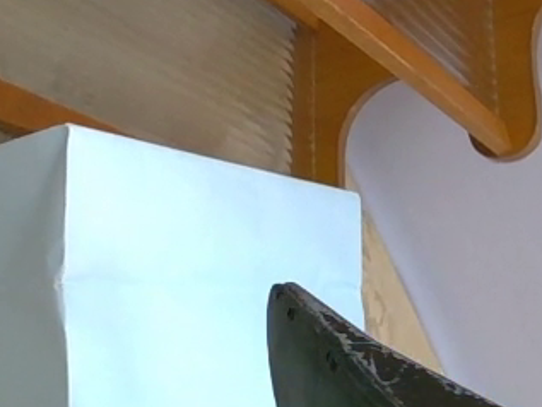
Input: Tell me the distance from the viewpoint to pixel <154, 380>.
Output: 26.3cm
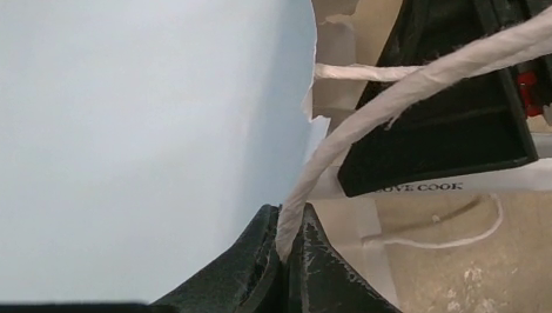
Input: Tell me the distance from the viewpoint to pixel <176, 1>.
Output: 33.2cm
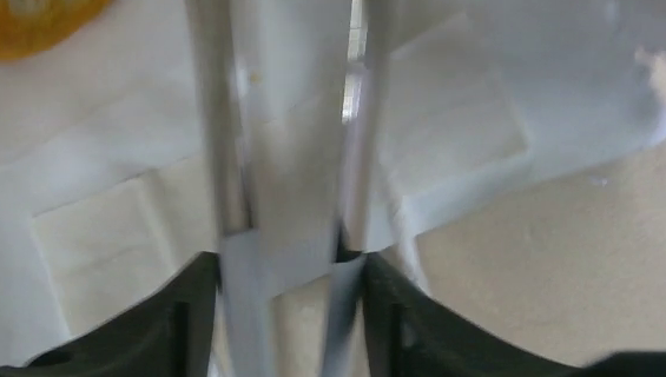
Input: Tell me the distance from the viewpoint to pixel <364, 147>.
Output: 15.9cm
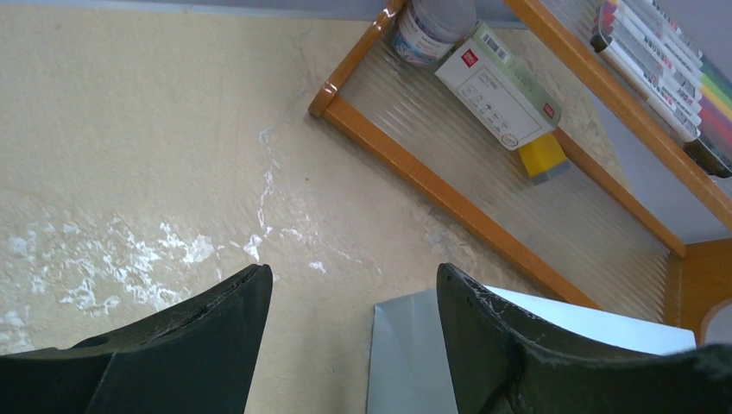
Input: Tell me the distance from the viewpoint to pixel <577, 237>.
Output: 42.1cm
